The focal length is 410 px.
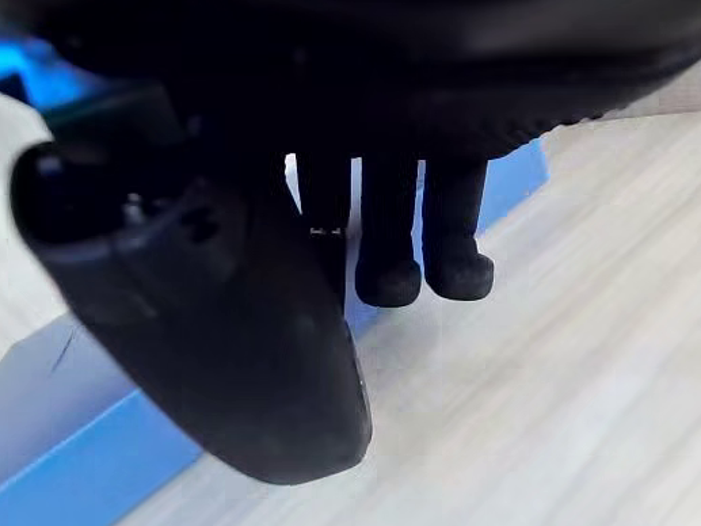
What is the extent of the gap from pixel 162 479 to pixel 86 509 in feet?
0.074

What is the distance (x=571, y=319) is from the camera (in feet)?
0.392

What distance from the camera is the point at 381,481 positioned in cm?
10.8

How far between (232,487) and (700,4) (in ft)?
0.509

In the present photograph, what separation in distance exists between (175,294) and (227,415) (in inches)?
0.93

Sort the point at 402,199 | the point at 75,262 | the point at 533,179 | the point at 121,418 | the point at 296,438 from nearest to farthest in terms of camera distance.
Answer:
the point at 75,262, the point at 296,438, the point at 402,199, the point at 121,418, the point at 533,179

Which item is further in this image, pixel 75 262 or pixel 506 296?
pixel 506 296

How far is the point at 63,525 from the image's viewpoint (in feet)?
0.426

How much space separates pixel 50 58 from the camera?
1.80 inches

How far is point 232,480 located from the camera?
0.445 ft

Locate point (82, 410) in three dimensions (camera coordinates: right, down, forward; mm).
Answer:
(-89, 49, 138)

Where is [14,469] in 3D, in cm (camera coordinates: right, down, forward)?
(-10.1, 6.2, 12.5)

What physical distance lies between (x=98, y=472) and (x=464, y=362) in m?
0.120

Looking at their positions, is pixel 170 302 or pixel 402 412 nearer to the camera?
pixel 170 302

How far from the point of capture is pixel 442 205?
10.8 centimetres

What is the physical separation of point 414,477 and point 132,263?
0.288 feet

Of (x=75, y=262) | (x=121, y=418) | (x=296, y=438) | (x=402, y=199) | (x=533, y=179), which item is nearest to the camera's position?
(x=75, y=262)

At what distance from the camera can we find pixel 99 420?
128 mm

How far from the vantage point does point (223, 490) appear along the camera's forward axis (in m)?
0.135

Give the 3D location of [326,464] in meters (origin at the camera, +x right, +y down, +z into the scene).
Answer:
(-0.005, 0.038, 0.077)

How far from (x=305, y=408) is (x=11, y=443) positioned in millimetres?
137

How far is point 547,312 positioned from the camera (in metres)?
0.126

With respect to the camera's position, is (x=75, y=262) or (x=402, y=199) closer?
(x=75, y=262)
